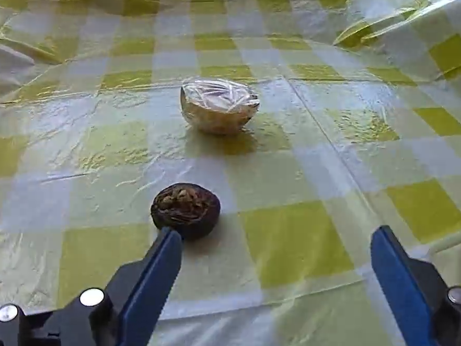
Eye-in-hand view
Query: will need to grip the wrapped half fruit at (220, 108), how wide is it
Report lengths in cm. Number only.
Result: 6.0
Query: Which of these is closer to the viewer: the wrapped half fruit at (220, 108) or the dark round fruit at (186, 210)?
Result: dark round fruit
Query: i need the depth for the yellow-checked table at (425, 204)
Report lengths in cm. Number only.
Result: 22.7
